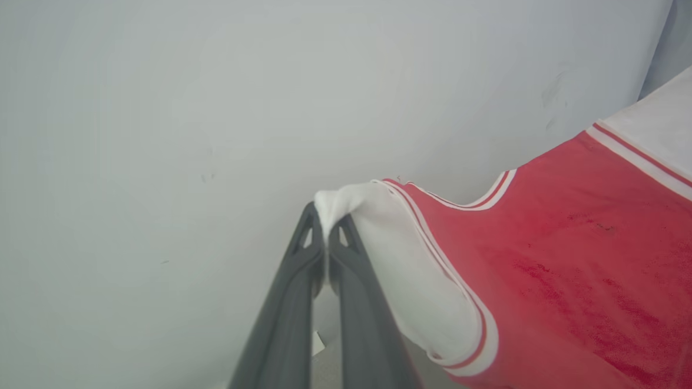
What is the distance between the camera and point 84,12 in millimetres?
256

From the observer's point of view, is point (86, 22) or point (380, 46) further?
point (380, 46)

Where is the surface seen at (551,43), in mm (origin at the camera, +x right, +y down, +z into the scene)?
(371, -272, 507)

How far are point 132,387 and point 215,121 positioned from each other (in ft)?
1.607

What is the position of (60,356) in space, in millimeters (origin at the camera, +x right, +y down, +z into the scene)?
(-442, 253, 412)

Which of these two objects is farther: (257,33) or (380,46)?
(380,46)

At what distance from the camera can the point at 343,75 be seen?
387 millimetres

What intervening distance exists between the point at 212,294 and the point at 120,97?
1.057ft

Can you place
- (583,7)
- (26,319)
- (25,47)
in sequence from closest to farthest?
(25,47)
(26,319)
(583,7)

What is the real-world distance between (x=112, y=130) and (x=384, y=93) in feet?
1.150

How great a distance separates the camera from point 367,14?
0.363 m

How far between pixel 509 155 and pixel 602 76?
0.274 metres

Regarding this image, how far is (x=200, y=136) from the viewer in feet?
1.154

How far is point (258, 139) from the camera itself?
1.253ft

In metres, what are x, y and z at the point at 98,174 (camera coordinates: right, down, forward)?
(-0.294, -0.024, 0.324)

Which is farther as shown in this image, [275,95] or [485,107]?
[485,107]

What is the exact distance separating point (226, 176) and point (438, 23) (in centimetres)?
37.0

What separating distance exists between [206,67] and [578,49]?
66.0 centimetres

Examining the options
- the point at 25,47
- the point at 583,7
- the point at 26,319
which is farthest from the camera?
the point at 583,7

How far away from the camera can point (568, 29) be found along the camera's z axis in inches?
19.89

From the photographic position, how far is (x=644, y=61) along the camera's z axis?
64.0 centimetres

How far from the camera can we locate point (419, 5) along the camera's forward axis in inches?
15.12

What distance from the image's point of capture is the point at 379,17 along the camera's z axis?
371 millimetres
